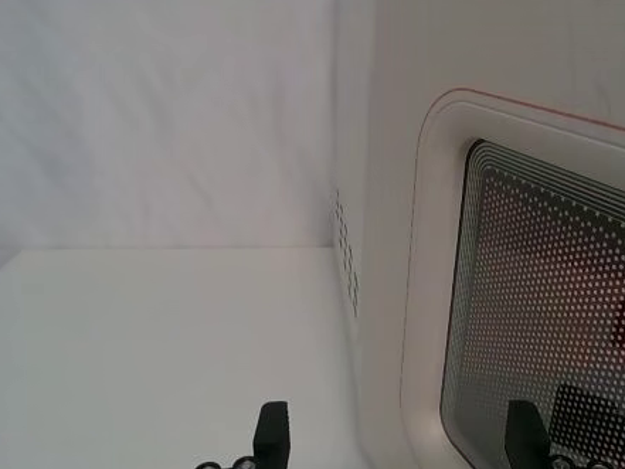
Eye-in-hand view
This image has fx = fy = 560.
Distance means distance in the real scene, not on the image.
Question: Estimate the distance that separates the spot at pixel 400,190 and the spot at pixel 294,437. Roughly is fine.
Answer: roughly 18 cm

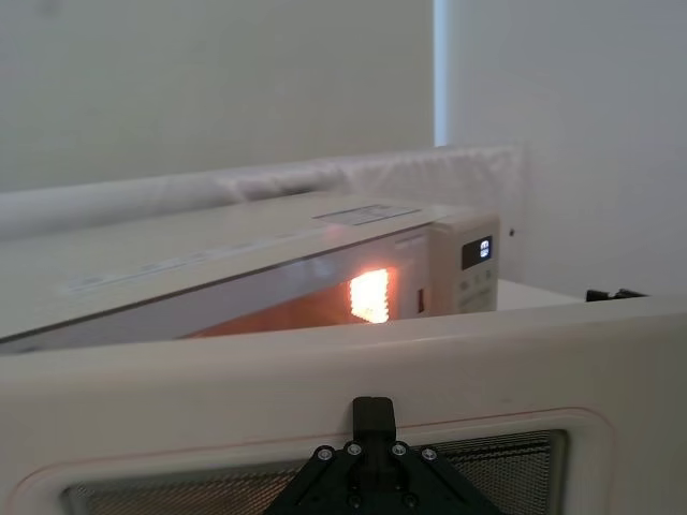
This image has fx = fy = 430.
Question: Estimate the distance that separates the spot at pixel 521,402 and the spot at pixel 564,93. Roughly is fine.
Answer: roughly 88 cm

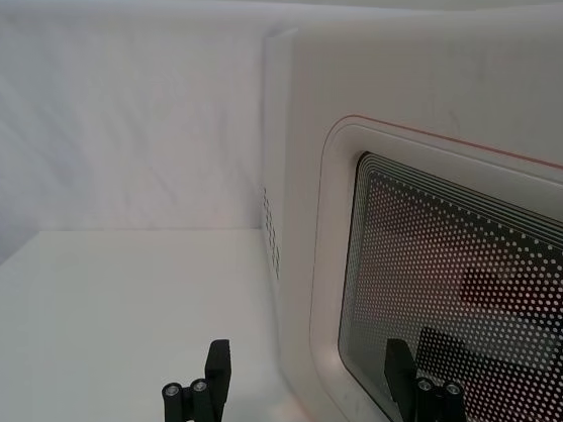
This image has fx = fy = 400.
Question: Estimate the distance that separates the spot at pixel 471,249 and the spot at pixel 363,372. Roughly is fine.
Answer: roughly 11 cm

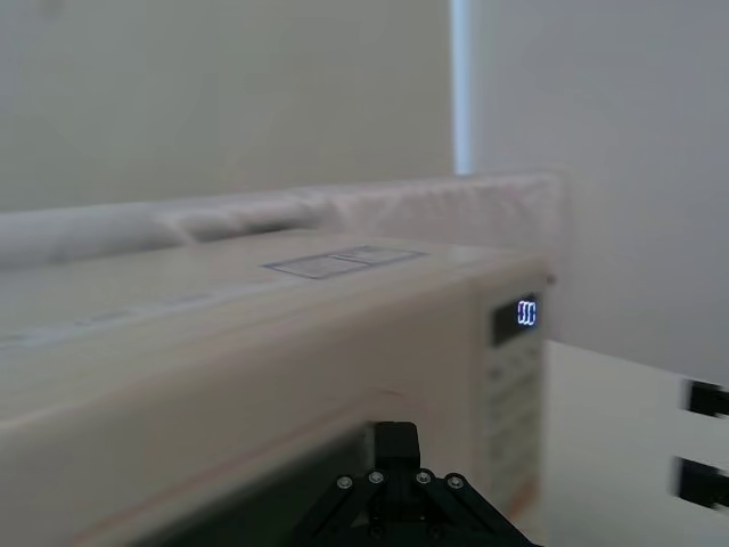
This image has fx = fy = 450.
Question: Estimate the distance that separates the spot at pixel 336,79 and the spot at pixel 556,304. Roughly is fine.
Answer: roughly 58 cm

